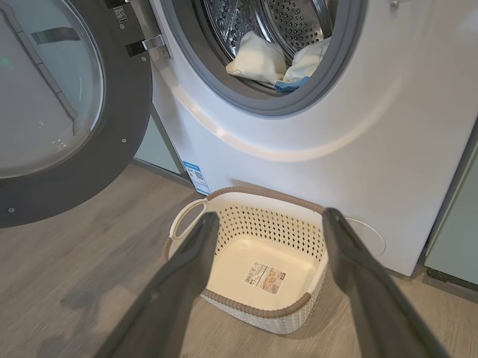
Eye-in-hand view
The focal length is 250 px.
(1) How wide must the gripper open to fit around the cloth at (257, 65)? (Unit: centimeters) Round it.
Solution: 10 centimeters.
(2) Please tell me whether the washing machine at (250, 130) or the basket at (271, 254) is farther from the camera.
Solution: The basket.
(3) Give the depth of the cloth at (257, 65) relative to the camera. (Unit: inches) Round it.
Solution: 19 inches.
